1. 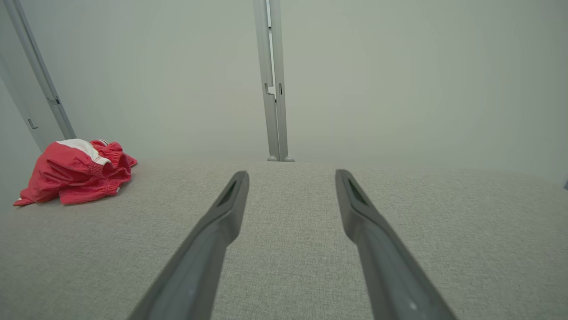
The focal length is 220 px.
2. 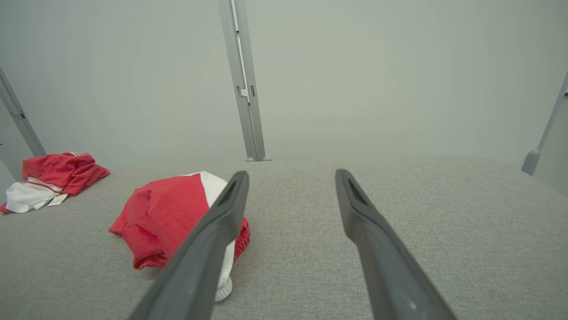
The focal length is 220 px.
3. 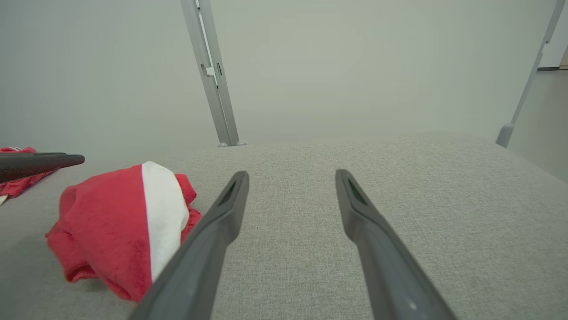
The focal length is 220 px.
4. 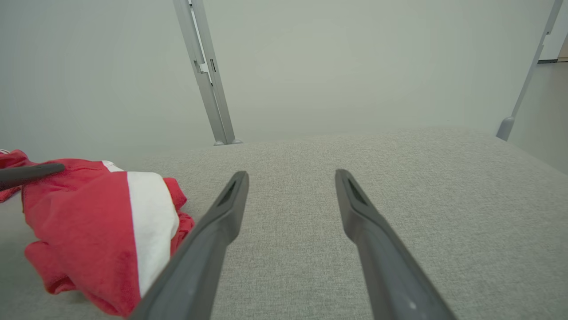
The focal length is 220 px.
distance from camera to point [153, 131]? Point [153, 131] sits about 75.5 centimetres away.
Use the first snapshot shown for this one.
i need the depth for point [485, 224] Maybe 28.0 centimetres.
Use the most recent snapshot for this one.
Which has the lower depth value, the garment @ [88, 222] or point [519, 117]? the garment @ [88, 222]
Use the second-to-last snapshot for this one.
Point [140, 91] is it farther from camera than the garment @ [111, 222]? yep
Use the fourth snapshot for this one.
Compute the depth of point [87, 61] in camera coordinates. Close to 63.9 centimetres.
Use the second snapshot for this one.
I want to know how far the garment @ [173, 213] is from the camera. The depth is 20.8 centimetres.
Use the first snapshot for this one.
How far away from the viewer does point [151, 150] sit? Looks like 94.5 centimetres.
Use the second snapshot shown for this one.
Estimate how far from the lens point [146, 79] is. Somewhere near 76.0 centimetres.
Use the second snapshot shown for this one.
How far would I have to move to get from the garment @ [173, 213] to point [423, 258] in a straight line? The distance is about 26.7 centimetres.
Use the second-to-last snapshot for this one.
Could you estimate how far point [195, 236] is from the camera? Roughly 7.2 centimetres.
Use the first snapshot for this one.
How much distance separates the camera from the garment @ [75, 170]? 36.4 centimetres from the camera.
